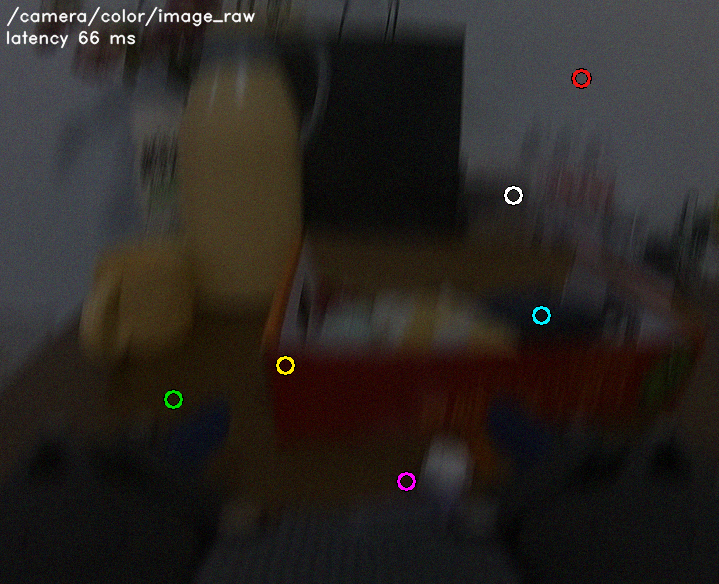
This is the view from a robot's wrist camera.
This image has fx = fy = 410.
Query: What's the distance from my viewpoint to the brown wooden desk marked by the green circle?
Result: 26.9 centimetres
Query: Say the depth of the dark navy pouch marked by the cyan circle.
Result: 25.9 centimetres
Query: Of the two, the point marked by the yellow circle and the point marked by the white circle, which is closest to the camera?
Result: The point marked by the yellow circle
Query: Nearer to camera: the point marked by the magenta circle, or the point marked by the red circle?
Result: The point marked by the magenta circle
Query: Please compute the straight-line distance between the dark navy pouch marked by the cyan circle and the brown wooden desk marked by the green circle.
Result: 27.0 centimetres
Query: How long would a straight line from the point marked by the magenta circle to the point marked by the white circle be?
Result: 41.5 centimetres
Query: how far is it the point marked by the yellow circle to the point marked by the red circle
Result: 68.5 centimetres
